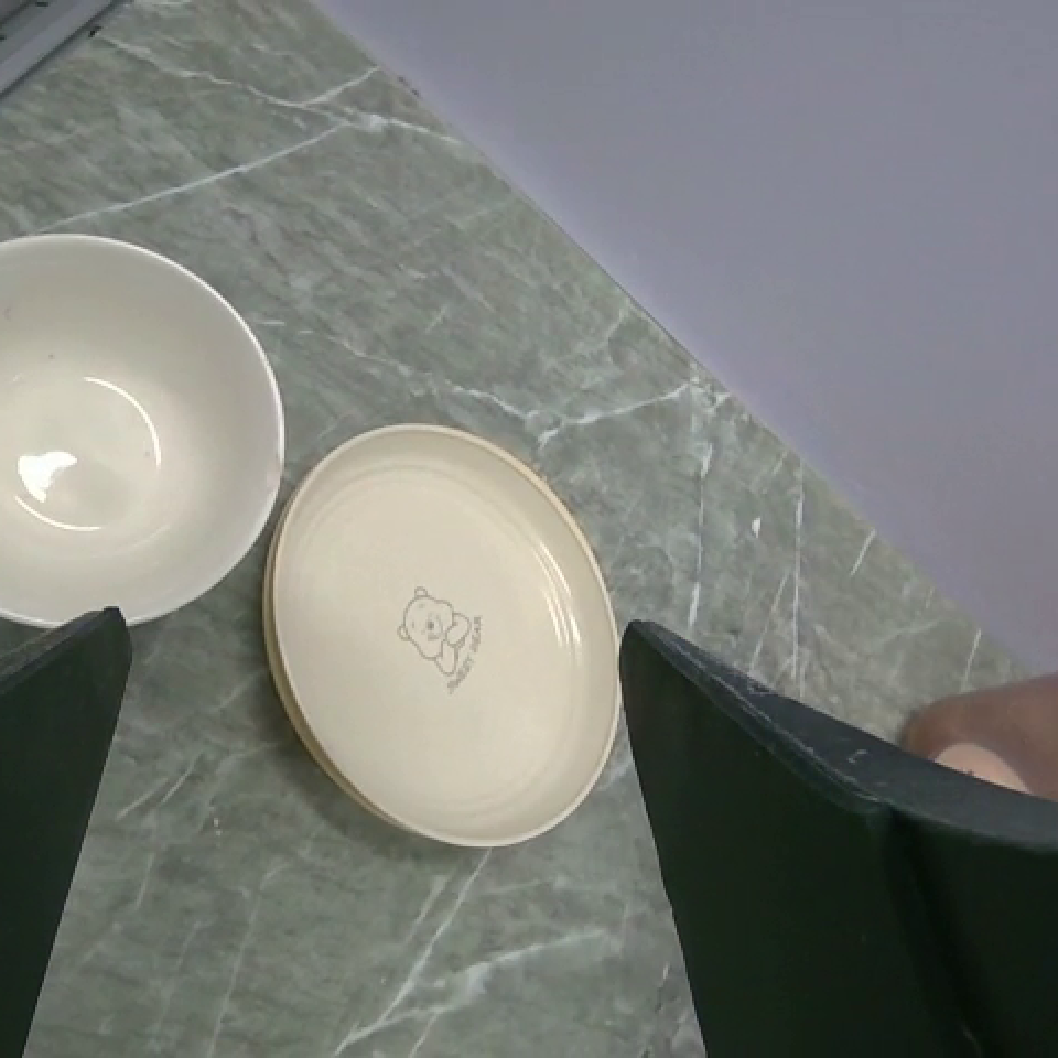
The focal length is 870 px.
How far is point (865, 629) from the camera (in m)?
0.64
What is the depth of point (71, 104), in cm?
41.3
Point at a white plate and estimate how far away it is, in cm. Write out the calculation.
Pixel: (444, 651)
Edge pixels: (435, 429), (451, 841)
Apparent size = sqrt((451 - 435)^2 + (841 - 429)^2) = 412 px
Real size ≈ 19.5 cm
Depth = focal length * real size / apparent size = 870 * 19.5 / 412 = 41.2 cm
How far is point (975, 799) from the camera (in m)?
0.07
